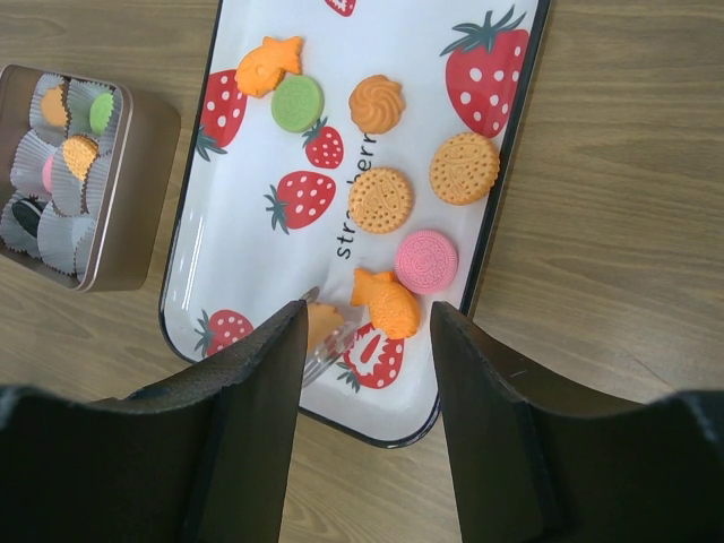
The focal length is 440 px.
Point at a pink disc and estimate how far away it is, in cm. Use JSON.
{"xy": [425, 263], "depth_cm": 30.2}
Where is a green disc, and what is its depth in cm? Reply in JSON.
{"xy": [298, 102], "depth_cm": 34.5}
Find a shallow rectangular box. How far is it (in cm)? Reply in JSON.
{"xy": [147, 138], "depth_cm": 37.8}
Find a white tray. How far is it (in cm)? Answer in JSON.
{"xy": [230, 263], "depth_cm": 37.9}
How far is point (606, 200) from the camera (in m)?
0.269
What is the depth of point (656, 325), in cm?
25.9
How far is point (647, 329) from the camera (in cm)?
26.1
